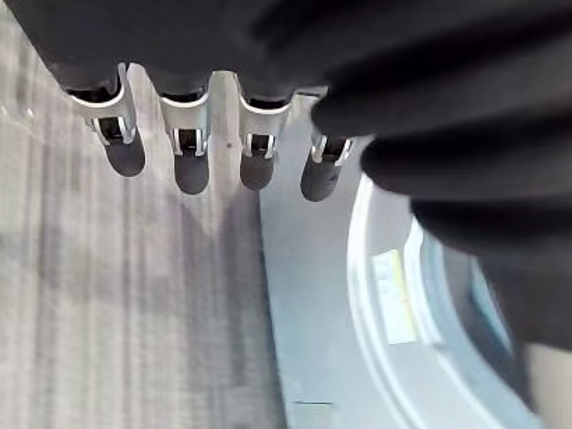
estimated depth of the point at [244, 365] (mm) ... 556
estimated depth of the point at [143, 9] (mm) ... 78
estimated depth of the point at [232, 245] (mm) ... 603
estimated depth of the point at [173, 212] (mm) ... 576
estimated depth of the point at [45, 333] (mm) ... 456
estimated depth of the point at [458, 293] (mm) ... 378
